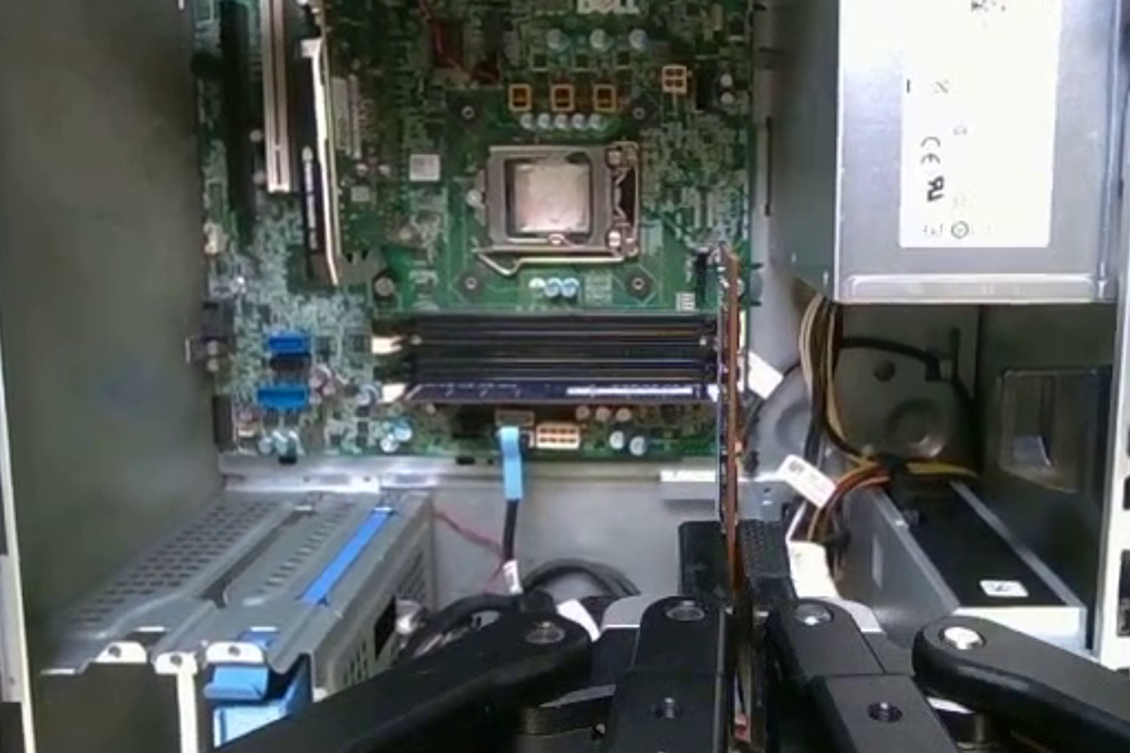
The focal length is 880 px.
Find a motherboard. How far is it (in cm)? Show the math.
Position in the image: (477, 157)
Edges: (201, 161), (751, 161)
Size in the image = 751 - 201 = 550 px
Physical size ~ 24.2 cm
Depth = focal length * physical size / size in the image = 880 * 24.2 / 550 = 38.7 cm
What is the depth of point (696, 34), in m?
0.376
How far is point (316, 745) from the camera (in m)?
0.083
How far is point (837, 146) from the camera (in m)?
0.245
